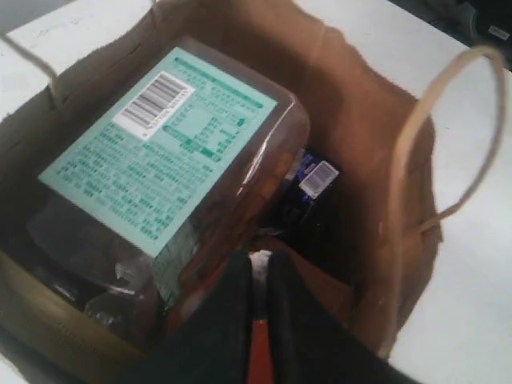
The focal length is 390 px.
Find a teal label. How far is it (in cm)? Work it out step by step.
Position in the image: (142, 167)
Edges: (113, 106), (213, 184)
Size in pixels = sqrt((213 - 113)^2 + (184 - 106)^2) = 127 px
Physical size: about 4.9 cm
Distance from the camera = focal length * physical size / size in pixels = 390 * 4.9 / 127 = 15.0 cm
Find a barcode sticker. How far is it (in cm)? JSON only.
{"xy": [166, 94], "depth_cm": 15.6}
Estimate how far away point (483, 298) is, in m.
0.427
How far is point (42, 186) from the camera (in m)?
0.132
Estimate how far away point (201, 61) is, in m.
0.166
